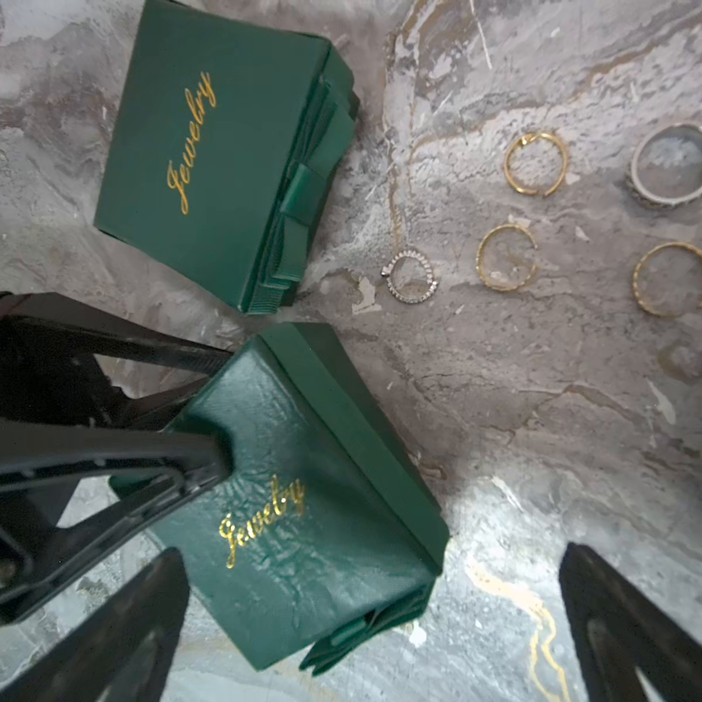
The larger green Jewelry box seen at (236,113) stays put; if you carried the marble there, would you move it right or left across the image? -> left
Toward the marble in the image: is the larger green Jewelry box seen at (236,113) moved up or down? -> down
